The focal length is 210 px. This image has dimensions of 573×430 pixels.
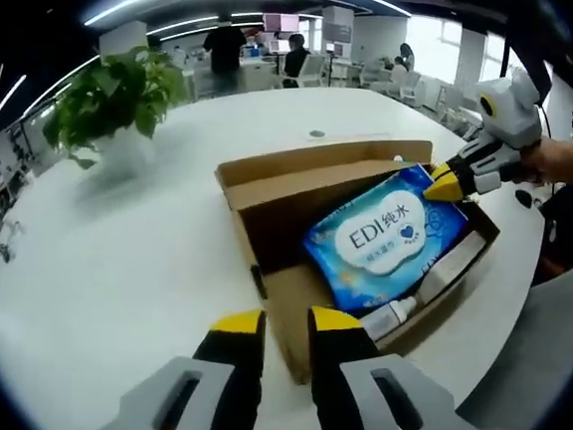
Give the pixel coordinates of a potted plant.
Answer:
(100, 99)

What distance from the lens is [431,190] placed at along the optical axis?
19.6 centimetres

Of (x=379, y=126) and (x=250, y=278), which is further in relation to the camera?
(x=379, y=126)

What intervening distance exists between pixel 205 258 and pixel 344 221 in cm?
17.8

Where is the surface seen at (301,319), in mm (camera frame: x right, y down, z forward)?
(16, 108, 199)

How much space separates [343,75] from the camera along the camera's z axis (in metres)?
3.506

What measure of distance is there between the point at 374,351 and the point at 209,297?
0.200 meters

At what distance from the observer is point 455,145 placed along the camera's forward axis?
0.553 m

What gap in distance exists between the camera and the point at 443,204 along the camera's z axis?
7.74 inches

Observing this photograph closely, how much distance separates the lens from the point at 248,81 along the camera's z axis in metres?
2.505

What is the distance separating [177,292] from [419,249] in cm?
28.1

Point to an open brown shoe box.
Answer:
[260, 193]

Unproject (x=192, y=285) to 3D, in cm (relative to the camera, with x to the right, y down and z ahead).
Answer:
(-11.4, 8.5, 22.7)

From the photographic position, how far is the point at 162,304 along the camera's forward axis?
206 mm

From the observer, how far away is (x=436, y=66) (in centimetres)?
292.1

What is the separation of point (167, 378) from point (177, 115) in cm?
88.5

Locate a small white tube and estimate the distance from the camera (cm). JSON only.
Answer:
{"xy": [394, 313], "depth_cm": 17.3}

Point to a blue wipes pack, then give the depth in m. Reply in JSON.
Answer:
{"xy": [389, 238], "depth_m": 0.201}

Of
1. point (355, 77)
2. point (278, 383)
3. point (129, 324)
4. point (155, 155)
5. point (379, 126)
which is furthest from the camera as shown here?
point (355, 77)

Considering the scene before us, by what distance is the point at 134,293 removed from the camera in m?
0.210

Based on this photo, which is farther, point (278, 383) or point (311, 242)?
point (311, 242)
